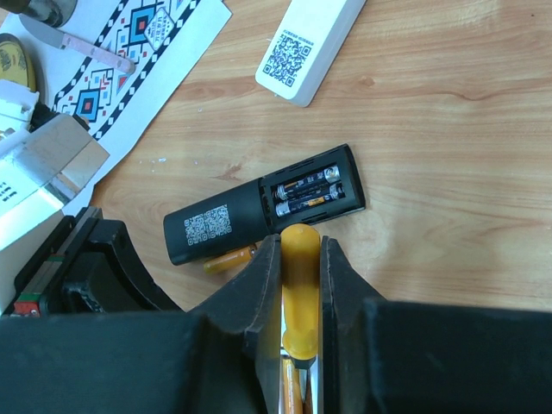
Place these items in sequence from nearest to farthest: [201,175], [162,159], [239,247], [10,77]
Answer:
1. [239,247]
2. [201,175]
3. [162,159]
4. [10,77]

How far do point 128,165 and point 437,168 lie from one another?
10.09 inches

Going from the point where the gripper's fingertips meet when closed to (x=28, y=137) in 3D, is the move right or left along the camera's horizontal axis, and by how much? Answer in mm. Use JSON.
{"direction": "left", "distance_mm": 85}

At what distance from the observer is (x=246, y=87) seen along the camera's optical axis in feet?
0.860

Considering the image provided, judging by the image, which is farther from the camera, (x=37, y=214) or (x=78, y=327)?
(x=37, y=214)

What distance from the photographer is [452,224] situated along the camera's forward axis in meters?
0.184

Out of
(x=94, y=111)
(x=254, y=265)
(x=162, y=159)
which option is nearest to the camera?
(x=254, y=265)

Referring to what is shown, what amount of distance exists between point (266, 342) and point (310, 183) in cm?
14.7

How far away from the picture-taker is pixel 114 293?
0.173 metres

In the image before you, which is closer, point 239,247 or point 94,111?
point 239,247

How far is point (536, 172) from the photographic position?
16.5 centimetres

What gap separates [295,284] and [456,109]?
127 mm

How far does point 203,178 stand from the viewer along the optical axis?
28.0 cm

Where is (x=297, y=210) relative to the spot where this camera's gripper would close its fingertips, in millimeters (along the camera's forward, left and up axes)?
(72, -9, 15)

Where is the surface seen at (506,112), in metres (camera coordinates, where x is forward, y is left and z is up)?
(0.173, -0.113, 0.046)

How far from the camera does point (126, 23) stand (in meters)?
0.339

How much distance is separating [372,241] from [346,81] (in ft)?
0.317

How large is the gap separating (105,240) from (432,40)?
19.6 cm

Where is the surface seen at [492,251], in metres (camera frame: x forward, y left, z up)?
(0.174, -0.106, -0.022)

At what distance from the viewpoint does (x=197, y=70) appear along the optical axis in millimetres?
289

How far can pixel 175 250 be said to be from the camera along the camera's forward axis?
0.271 metres

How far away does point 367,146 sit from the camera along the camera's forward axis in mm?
211

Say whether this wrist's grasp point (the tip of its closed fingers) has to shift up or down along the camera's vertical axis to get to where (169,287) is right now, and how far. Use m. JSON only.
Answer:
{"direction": "down", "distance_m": 0.046}

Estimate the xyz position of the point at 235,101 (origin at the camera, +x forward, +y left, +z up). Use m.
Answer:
(0.267, 0.028, 0.076)

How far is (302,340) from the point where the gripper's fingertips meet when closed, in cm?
3.8

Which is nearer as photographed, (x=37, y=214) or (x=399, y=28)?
(x=37, y=214)

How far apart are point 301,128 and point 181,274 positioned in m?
0.145
